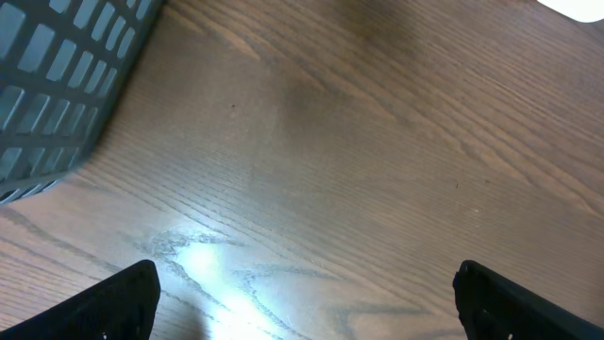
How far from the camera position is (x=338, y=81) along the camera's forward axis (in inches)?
12.87

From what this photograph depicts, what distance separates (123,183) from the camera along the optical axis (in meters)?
0.304

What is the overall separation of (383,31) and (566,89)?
0.235m

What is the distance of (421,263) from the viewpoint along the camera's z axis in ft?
1.140

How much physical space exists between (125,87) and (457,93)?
13.87 inches

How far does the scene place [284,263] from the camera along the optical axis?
32.8 cm

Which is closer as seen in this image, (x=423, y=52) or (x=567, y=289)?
(x=423, y=52)

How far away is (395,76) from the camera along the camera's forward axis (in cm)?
33.4

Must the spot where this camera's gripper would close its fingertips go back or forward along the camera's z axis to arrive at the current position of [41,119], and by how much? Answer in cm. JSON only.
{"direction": "forward", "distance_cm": 9.6}

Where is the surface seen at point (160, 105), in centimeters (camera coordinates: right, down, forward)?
(-14.3, -6.6, 30.5)

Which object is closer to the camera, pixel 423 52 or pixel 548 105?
pixel 423 52

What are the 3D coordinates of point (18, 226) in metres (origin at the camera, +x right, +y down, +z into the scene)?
(-0.276, 0.053, 0.293)

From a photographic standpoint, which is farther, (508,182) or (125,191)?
(508,182)

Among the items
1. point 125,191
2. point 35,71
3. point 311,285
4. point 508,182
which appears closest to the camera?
point 35,71

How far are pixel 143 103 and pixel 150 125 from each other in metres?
0.022

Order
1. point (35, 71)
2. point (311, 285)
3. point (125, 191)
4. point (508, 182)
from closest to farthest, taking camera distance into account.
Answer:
point (35, 71) → point (125, 191) → point (311, 285) → point (508, 182)

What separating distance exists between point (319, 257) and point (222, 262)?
0.103m

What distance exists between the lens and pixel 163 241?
0.311 metres

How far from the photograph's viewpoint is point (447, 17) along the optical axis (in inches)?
13.35

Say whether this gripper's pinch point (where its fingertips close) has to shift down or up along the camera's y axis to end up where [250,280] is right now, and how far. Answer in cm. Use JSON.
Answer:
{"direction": "down", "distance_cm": 8.1}

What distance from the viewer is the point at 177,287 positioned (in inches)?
12.38

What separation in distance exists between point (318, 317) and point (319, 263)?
0.060 meters

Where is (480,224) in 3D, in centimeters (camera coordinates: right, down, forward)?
(20.6, 6.2, 35.5)

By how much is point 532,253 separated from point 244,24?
422 mm

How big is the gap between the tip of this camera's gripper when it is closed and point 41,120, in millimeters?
203

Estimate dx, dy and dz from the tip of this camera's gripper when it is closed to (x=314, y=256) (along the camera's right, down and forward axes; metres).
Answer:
(0.013, 0.058, 0.236)

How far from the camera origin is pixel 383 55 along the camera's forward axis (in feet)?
1.088
